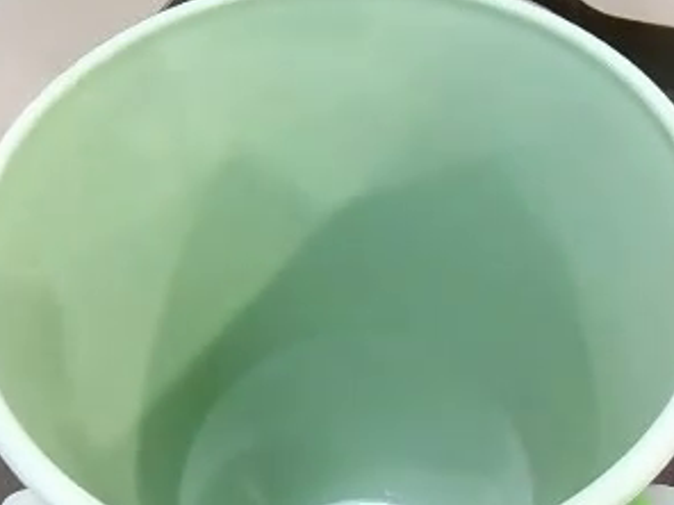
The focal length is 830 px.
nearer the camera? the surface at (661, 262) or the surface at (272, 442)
surface at (661, 262)
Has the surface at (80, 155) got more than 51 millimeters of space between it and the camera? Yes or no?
Yes.
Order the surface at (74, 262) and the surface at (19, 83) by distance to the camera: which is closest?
surface at (74, 262)
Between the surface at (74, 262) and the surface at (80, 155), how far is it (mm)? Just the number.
15
